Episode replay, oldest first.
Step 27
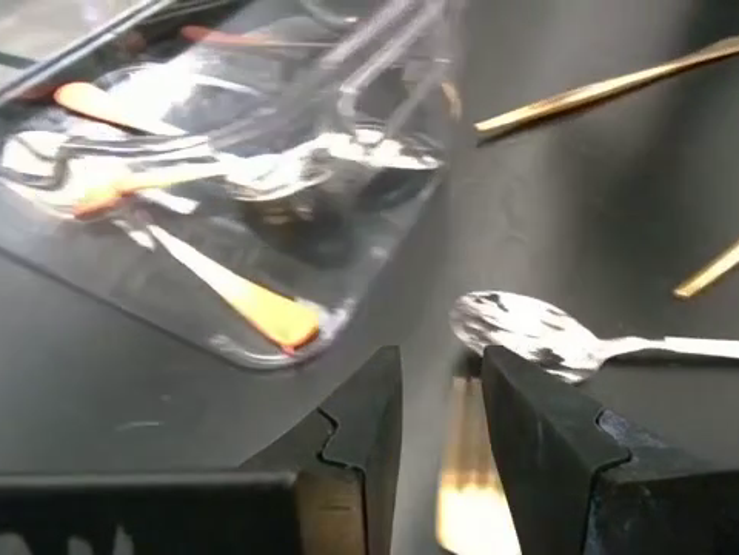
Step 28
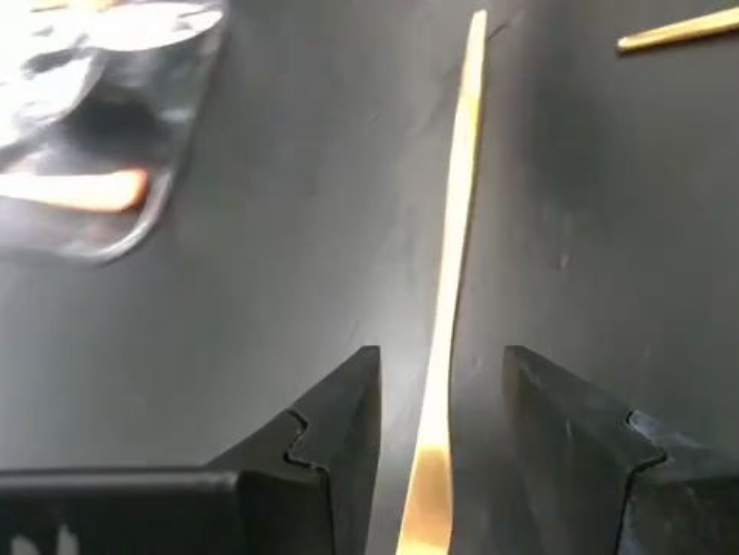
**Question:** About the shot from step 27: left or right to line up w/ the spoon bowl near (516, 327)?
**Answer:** right

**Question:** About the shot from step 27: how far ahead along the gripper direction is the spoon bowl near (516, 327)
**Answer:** 2.1 inches

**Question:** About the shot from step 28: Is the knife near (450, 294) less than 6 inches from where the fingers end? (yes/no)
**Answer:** yes

